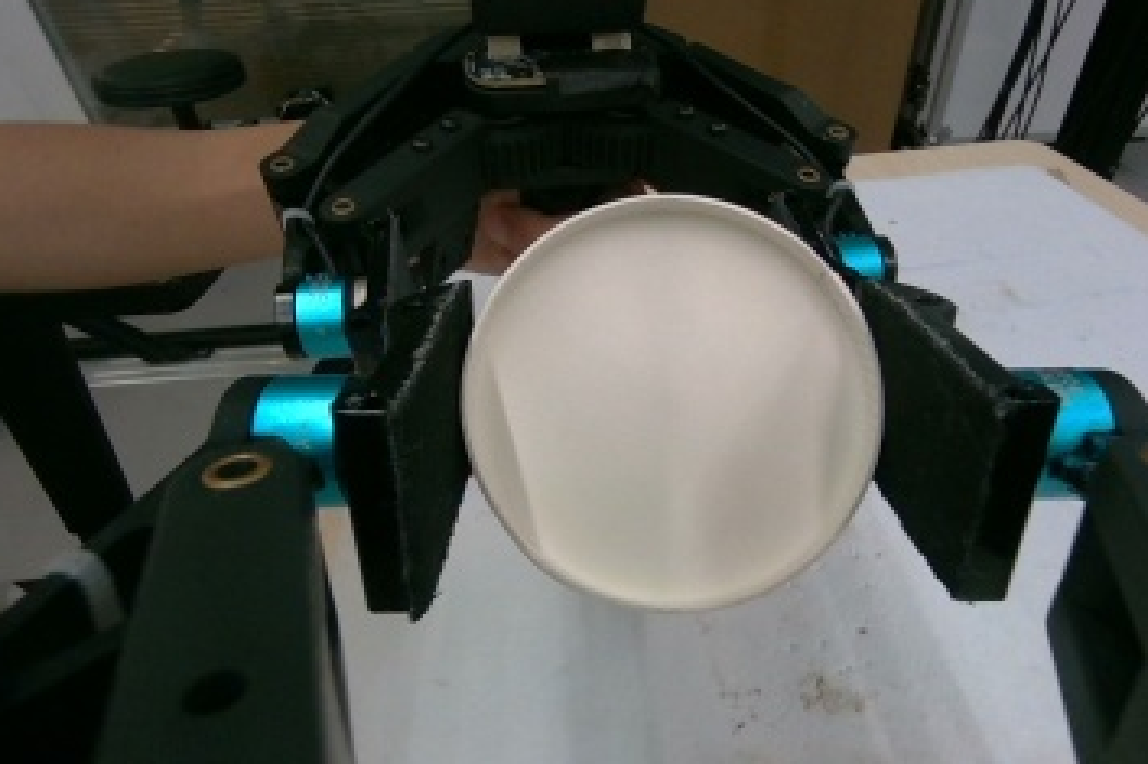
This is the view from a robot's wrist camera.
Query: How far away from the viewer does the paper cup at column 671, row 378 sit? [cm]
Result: 9.1 cm
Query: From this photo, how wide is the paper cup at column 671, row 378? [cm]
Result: 5.2 cm
